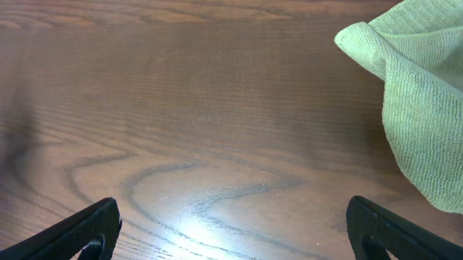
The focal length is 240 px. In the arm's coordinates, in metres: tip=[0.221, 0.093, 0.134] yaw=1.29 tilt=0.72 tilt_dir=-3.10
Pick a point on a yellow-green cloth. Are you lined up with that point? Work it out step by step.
Yellow-green cloth: pixel (406, 46)
Where the gripper would land if lowered vertically: (269, 199)
Error right in the image ≈ 0.133 m
Error up in the image ≈ 0.140 m
Image right, in the arm's axes = (cos(yaw), sin(yaw)) = (cos(1.29), sin(1.29)) = (0.277, 0.961)
Image up, in the arm's axes = (-sin(yaw), cos(yaw)) = (-0.961, 0.277)
Move = error right × image right + error up × image up = 0.133 × (0.277, 0.961) + 0.140 × (-0.961, 0.277) = (-0.098, 0.167) m
Target = tip + move = (0.221, 0.093) + (-0.098, 0.167) = (0.123, 0.260) m
Length of the move = √((-0.098)² + 0.167²) = 0.194 m
Lined up (within 0.02 m)? 0.194 ≥ 0.02, so no
